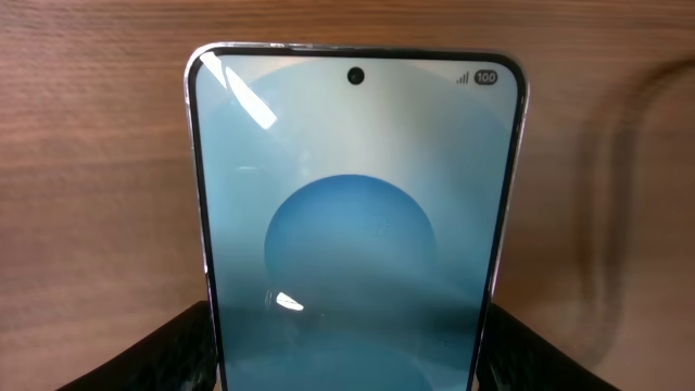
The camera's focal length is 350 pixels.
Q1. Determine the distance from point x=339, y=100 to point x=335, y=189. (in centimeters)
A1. 2.0 cm

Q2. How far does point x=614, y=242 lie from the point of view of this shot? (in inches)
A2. 8.5 in

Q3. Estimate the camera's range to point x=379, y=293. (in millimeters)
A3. 88 mm

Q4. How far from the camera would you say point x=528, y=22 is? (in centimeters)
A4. 16.5 cm

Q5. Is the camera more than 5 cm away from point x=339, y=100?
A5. yes

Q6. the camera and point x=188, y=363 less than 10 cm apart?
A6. yes

